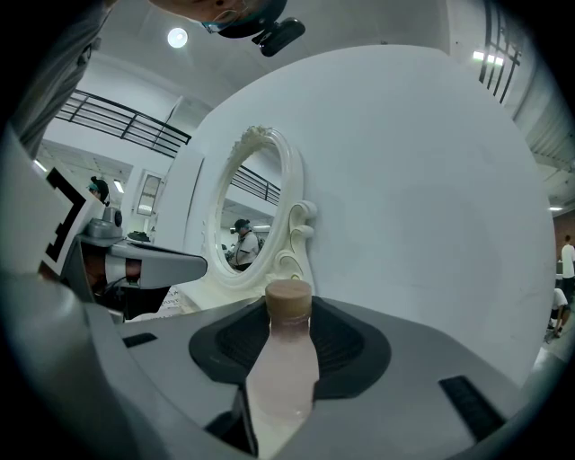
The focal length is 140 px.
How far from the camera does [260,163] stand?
551mm

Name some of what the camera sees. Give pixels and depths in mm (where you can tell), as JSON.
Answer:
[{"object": "tan cap", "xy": [287, 301], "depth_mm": 83}, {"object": "small container", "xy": [283, 367]}]

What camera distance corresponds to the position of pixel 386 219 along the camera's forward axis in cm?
25.4

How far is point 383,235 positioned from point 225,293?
0.543 m

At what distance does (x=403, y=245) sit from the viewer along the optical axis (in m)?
0.226

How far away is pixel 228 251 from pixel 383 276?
1.851 feet

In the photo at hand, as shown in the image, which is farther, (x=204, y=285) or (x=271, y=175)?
(x=204, y=285)

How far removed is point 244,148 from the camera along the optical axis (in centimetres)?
58.8

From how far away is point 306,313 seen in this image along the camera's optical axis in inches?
3.37

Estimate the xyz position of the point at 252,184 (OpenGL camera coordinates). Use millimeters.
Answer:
(-161, 198, -562)

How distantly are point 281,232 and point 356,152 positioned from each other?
293 millimetres

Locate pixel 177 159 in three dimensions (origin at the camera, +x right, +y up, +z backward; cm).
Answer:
(-97.2, 61.6, -90.4)

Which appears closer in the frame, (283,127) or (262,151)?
(283,127)

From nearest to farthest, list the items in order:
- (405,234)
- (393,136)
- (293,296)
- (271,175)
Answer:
(293,296) → (405,234) → (393,136) → (271,175)

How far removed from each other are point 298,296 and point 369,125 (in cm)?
46.2

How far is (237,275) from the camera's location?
420 mm

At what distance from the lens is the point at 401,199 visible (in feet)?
0.789

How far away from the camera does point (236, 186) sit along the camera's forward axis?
63.2 centimetres
